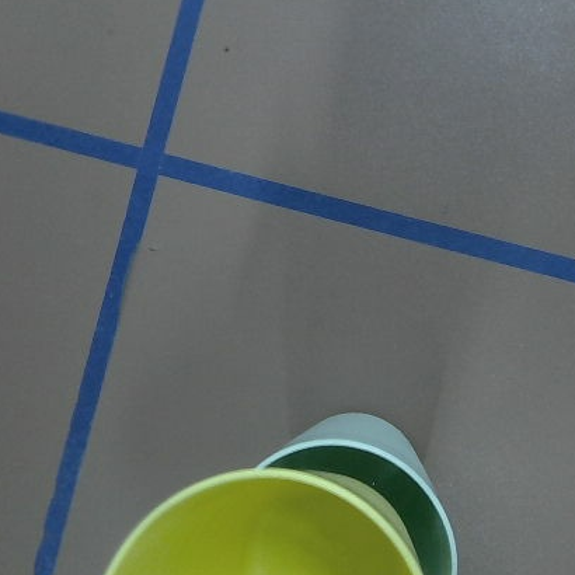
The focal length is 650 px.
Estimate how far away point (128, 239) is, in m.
0.29
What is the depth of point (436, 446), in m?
0.29
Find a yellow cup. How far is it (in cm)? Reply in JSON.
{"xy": [248, 539], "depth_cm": 20.4}
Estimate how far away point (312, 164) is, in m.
0.29
